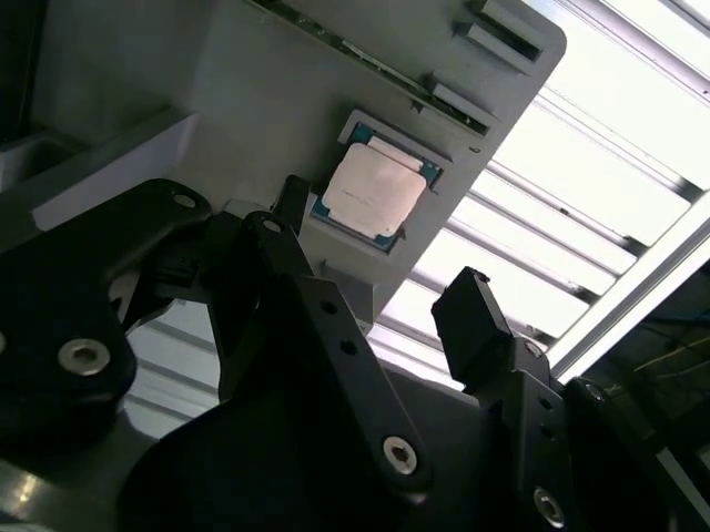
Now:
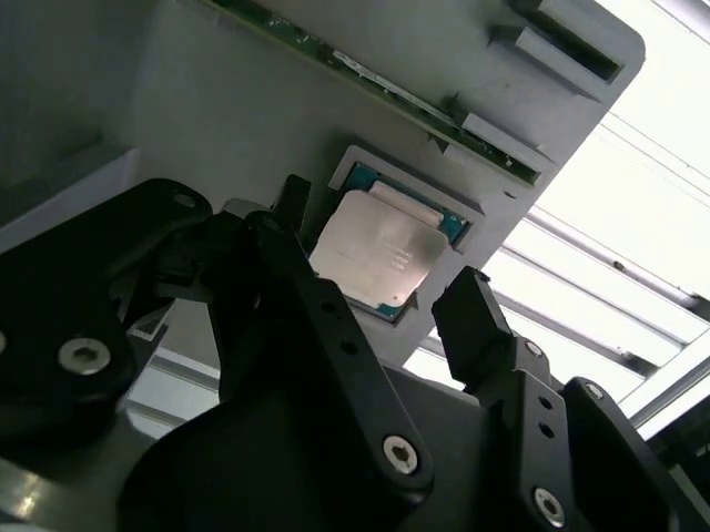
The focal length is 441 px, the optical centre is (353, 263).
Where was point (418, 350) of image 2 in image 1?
[407, 281]
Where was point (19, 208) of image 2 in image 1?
[131, 144]
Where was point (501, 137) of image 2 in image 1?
[461, 101]
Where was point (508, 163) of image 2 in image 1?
[467, 121]
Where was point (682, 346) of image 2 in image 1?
[617, 277]
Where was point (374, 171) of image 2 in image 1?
[371, 129]
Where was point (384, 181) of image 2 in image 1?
[378, 136]
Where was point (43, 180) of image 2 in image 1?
[139, 129]
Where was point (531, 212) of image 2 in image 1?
[490, 164]
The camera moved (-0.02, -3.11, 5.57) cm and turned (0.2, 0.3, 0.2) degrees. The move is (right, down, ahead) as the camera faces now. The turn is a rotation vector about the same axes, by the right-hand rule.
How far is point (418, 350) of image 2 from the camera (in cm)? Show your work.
Same point in image 1: (407, 281)
Lens distortion: small
Without the rotation = (407, 281) rotated by (-0.2, -0.3, -0.2) degrees = (405, 282)
Disparity in y = 282 - 350 = -68 px
Pixels from centre = 282 - 263 = 19 px
Depth = (focal length × move down - pixels from centre × move ahead) / disparity = (441 × (-3.11) - 19 × 5.57) / (-68) = (-1371.51 - 105.83) / (-68) = -1477.34 / (-68) = 21.7 cm
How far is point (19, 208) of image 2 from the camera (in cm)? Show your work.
Same point in image 1: (131, 144)
Lens distortion: small
Without the rotation = (131, 144) rotated by (-0.2, -0.3, -0.2) degrees = (128, 146)
Disparity in x = 128 - 19 = 109 px
Pixels from centre = 128 - 353 = -225 px
Depth = (focal length × move right - pixels from centre × move ahead) / disparity = (441 × (-0.02) - (-225) × 5.57) / 109 = (-8.82 - (-1253.25)) / 109 = 1244.43 / 109 = 11.4 cm
